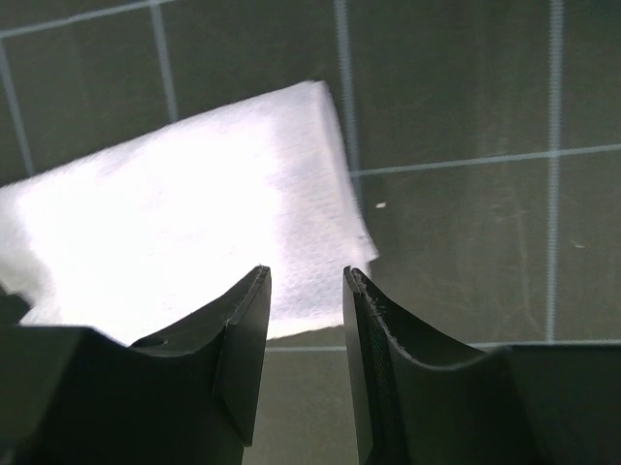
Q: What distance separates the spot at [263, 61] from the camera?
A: 0.212 meters
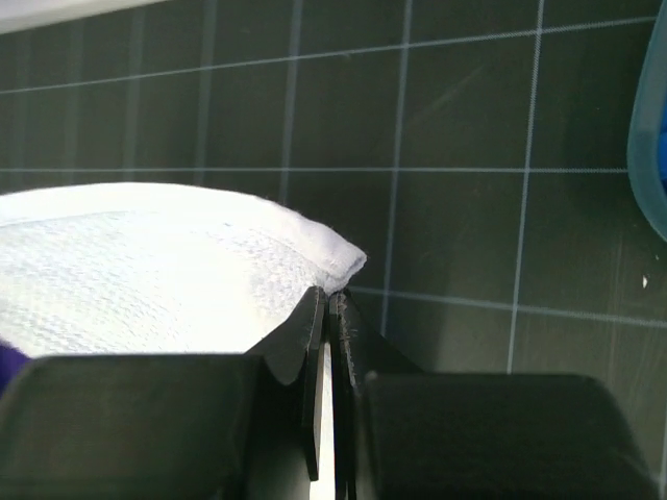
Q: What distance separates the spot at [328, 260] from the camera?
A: 0.156 meters
